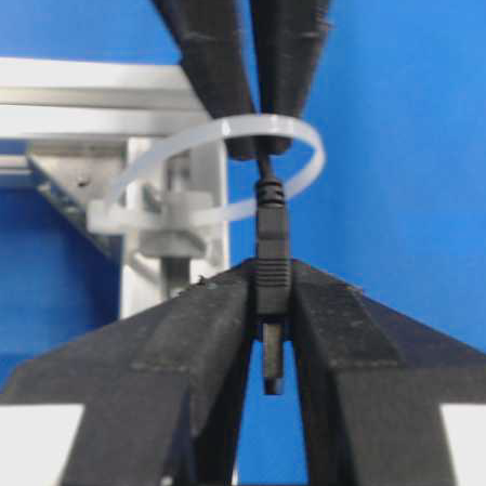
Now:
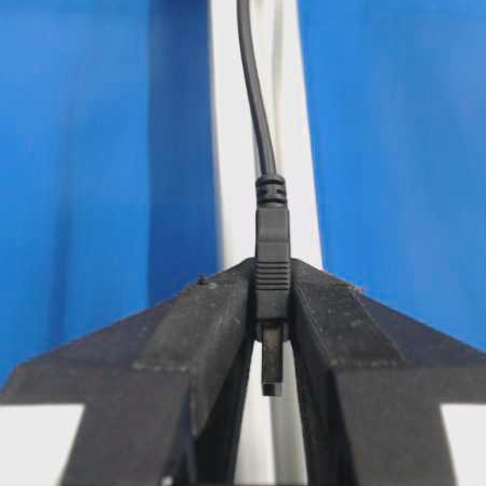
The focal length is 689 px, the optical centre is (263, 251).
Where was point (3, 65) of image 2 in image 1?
out of view
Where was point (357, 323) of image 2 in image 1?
on the gripper
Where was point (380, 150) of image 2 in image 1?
out of view
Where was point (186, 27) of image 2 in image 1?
hidden
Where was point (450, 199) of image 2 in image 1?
out of view
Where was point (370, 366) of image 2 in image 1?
on the gripper
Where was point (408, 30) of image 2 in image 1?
hidden
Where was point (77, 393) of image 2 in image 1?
on the gripper
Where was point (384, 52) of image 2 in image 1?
hidden
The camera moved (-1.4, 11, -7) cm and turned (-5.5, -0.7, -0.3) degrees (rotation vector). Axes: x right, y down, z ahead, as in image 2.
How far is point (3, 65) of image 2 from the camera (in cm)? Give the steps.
Match in image 1: out of view, so can't triangulate
Depth by eye ≈ 24.8 cm
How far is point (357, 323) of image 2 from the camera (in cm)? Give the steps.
Match in image 1: it moves with the camera, so can't triangulate
Depth by eye ≈ 9.7 cm
